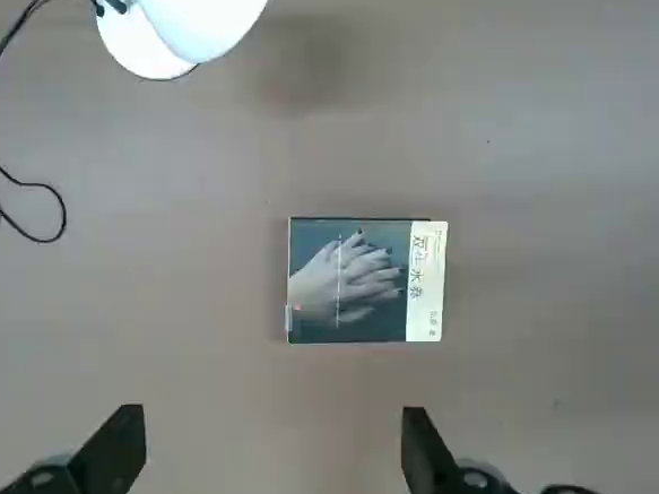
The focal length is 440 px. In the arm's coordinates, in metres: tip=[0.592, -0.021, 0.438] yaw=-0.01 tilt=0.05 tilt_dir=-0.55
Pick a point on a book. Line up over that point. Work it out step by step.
Book: pixel (366, 278)
Going straight down, the gripper lands at: (284, 258)
Offset right in the picture ≈ 0.108 m
Offset up in the picture ≈ -0.024 m
Picture right, in the arm's axes = (cos(yaw), sin(yaw)) = (cos(-0.01), sin(-0.01)) = (1.000, -0.010)
Picture up, in the arm's axes = (-sin(yaw), cos(yaw)) = (0.010, 1.000)
Move = offset right × picture right + offset up × picture up = 0.108 × (1.000, -0.010) + (-0.024) × (0.010, 1.000) = (0.108, -0.025) m
Target = tip + move = (0.592, -0.021) + (0.108, -0.025) = (0.700, -0.046) m
Distance to move = √(0.108² + (-0.025)²) = 0.111 m
Lined up before the move (within 0.02 m)? 0.111 ≥ 0.02, so no
